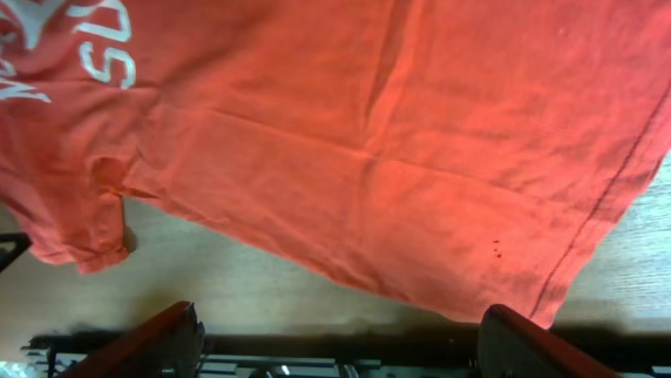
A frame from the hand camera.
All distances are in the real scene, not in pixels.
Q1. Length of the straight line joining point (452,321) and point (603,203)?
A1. 14.9 centimeters

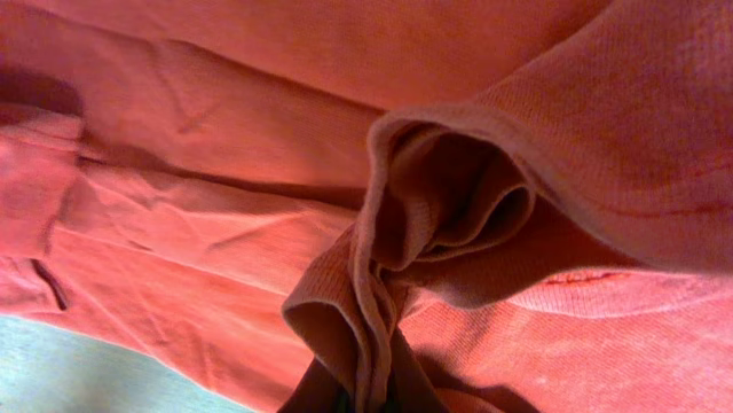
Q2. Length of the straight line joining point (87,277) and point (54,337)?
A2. 10.6 centimeters

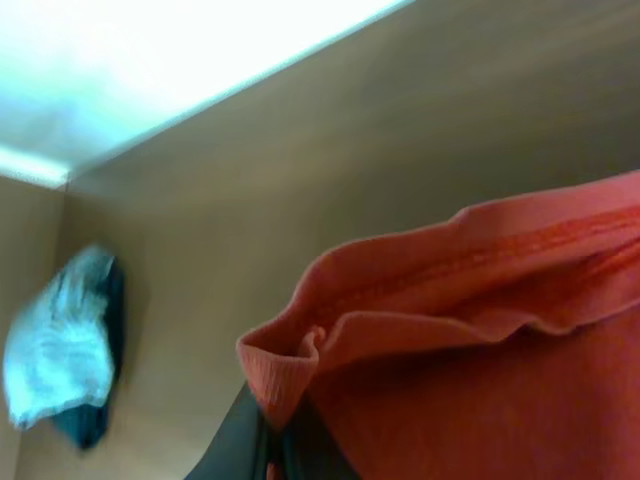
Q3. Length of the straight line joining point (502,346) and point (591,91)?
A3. 16.5 centimeters

